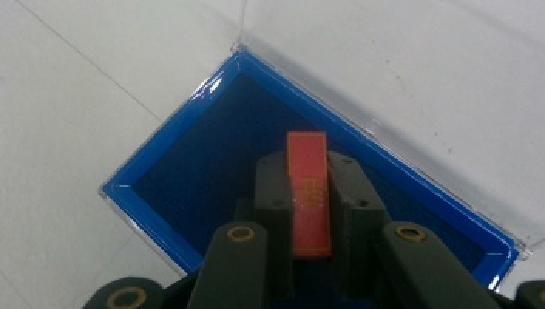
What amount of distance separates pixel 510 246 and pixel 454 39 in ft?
0.33

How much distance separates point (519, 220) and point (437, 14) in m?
0.10

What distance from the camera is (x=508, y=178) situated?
139mm

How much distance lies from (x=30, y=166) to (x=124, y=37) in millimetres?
77

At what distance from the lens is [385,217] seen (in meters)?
0.08

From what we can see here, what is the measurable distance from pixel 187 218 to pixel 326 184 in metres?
0.06

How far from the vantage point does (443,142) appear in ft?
0.48

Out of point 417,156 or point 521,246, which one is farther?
point 417,156

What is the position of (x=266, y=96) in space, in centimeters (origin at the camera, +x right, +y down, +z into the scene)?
(-0.3, -2.4, 14.2)

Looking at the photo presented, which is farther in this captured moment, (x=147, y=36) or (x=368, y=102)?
(x=147, y=36)

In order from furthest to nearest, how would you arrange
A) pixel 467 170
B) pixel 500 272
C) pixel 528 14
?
pixel 528 14, pixel 467 170, pixel 500 272

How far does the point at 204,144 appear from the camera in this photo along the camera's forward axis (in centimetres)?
13.6

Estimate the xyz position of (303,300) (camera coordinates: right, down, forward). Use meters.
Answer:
(0.011, 0.051, 0.115)

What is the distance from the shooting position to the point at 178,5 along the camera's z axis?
179 mm

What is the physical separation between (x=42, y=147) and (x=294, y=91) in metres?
0.12

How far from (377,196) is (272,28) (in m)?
0.12

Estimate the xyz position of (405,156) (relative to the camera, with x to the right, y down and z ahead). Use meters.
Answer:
(0.058, 0.001, 0.145)

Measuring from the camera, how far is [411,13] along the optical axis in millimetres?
168

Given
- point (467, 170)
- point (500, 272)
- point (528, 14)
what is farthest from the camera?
point (528, 14)

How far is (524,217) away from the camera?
13.4 cm

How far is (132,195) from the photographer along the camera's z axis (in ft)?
0.43

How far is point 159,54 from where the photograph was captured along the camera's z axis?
0.557ft

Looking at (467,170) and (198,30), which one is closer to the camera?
(467,170)
